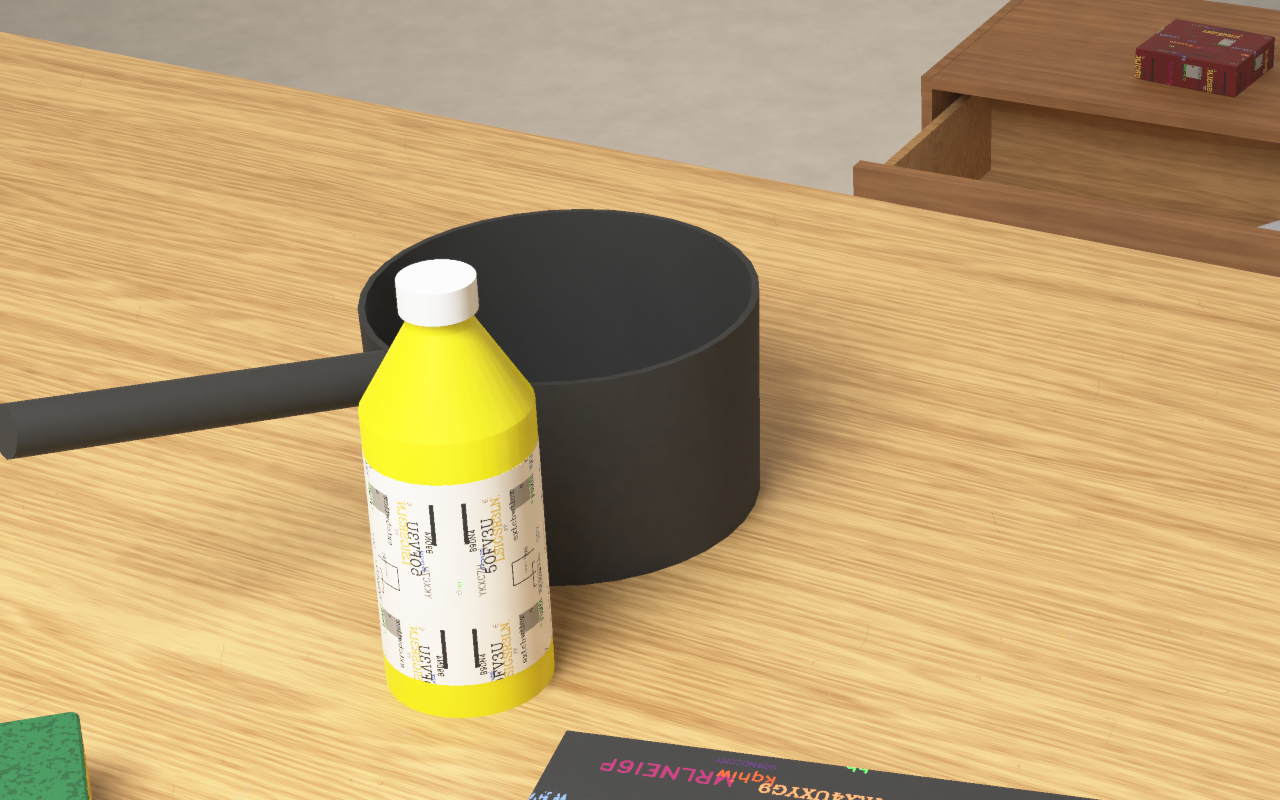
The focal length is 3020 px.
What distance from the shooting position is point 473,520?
112.4 centimetres

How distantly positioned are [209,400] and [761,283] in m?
0.390

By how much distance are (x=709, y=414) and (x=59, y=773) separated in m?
0.311

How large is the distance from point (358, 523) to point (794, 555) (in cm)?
19.1

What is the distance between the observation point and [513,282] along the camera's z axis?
135.8 cm

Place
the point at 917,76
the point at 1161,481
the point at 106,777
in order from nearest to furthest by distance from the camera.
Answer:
1. the point at 106,777
2. the point at 1161,481
3. the point at 917,76

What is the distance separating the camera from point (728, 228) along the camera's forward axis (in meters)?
1.551

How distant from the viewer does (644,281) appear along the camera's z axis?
1354 mm

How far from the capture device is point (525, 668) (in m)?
1.165

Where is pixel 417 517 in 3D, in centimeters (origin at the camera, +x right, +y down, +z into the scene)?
(-8.3, 4.4, 112.5)

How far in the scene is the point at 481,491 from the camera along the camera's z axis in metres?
1.120

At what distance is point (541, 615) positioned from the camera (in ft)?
3.824

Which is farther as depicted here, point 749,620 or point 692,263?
point 692,263

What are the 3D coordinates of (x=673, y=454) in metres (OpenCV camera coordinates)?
(0.014, 0.022, 1.232)

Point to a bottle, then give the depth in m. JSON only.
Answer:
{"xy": [455, 507], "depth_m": 1.120}

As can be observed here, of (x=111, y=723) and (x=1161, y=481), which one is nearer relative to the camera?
(x=111, y=723)

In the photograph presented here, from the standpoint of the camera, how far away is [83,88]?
1766 millimetres

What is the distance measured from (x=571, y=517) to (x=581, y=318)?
6.44 inches
